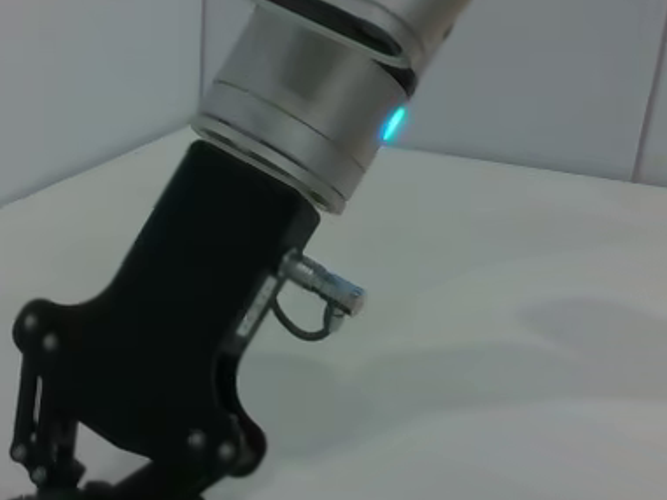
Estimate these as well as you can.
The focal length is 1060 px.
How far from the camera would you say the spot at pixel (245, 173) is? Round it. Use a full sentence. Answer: In camera coordinates, the spot at pixel (245, 173) has a depth of 32 centimeters.
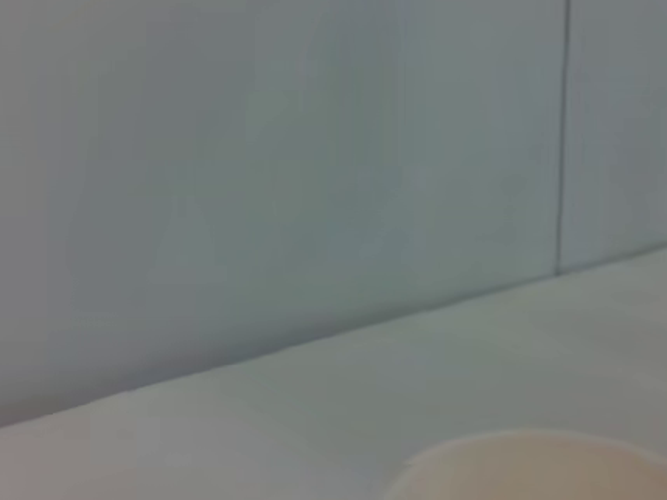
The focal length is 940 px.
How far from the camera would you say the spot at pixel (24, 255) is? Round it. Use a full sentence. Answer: In camera coordinates, the spot at pixel (24, 255) has a depth of 44 centimeters.
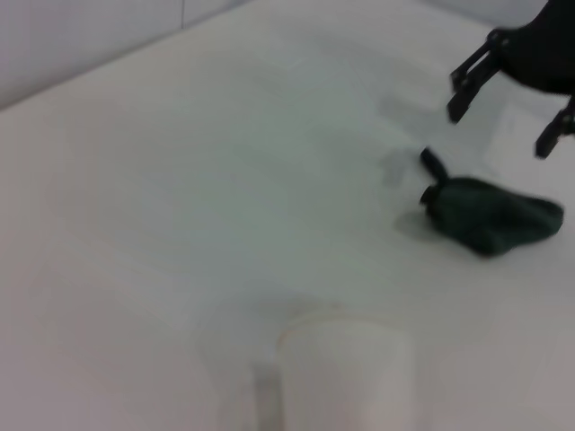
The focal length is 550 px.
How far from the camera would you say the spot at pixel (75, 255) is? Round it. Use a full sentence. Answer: In camera coordinates, the spot at pixel (75, 255) has a depth of 34 centimeters.
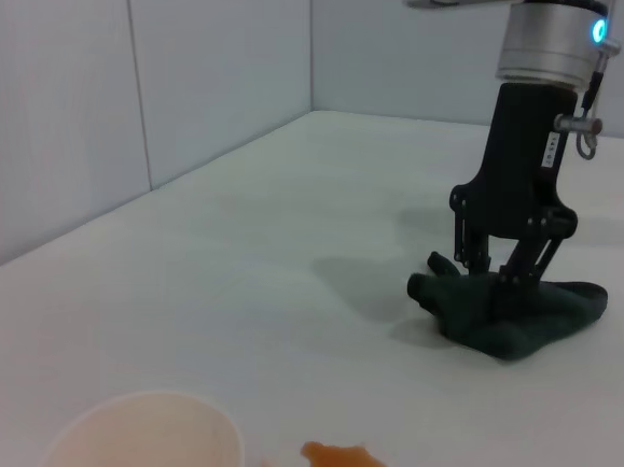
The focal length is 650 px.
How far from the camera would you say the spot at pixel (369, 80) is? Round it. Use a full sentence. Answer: In camera coordinates, the spot at pixel (369, 80) has a depth of 94 centimeters.
